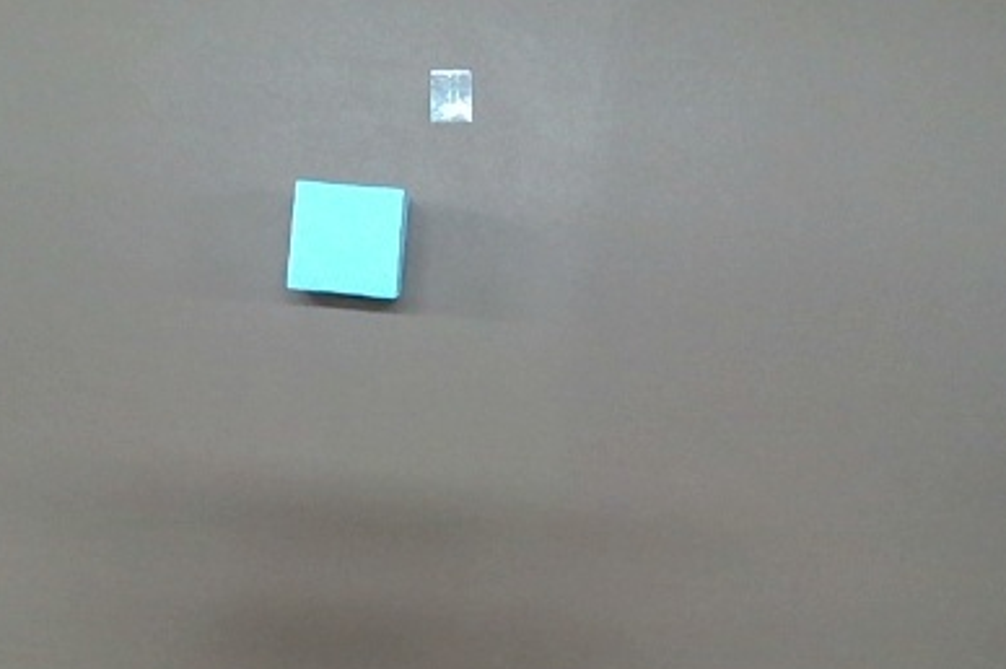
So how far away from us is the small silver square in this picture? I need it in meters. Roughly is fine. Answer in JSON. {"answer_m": 0.59}
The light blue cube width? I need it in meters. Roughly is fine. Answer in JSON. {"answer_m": 0.06}
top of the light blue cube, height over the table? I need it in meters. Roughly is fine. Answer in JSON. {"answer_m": 0.05}
